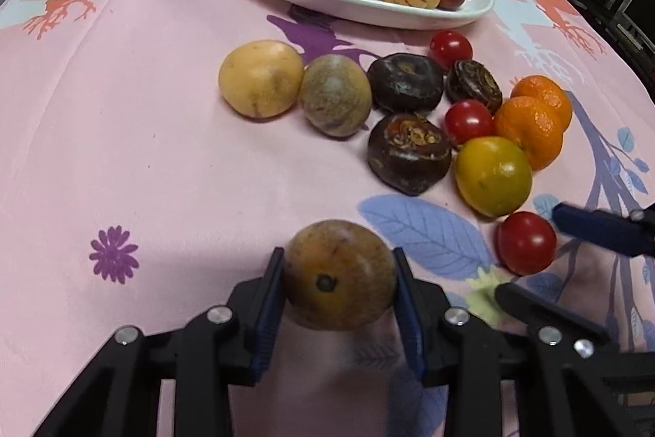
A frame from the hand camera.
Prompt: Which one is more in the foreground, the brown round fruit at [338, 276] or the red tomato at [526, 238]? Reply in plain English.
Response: It looks like the brown round fruit is nearer.

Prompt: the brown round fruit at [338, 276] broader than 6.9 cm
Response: No.

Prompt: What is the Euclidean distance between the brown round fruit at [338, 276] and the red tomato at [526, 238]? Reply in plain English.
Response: It comes to 8.9 cm.

